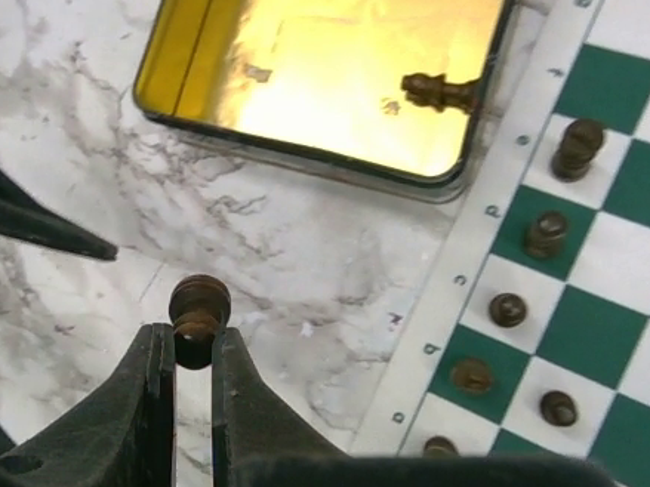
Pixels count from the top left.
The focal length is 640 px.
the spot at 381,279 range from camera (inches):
13
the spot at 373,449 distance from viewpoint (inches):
13
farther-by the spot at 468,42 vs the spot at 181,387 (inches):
10
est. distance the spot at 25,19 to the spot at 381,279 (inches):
12
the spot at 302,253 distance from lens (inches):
14
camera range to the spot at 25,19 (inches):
16
